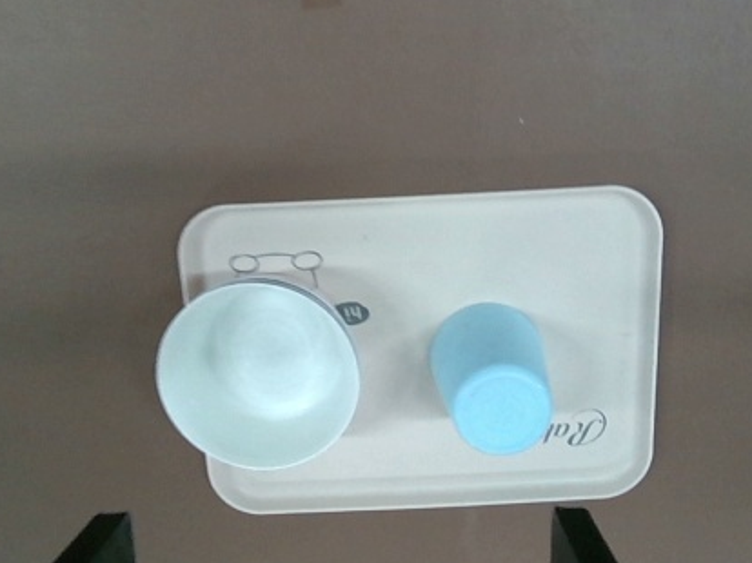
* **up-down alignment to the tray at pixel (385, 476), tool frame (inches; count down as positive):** 5
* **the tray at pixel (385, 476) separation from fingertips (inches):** 14
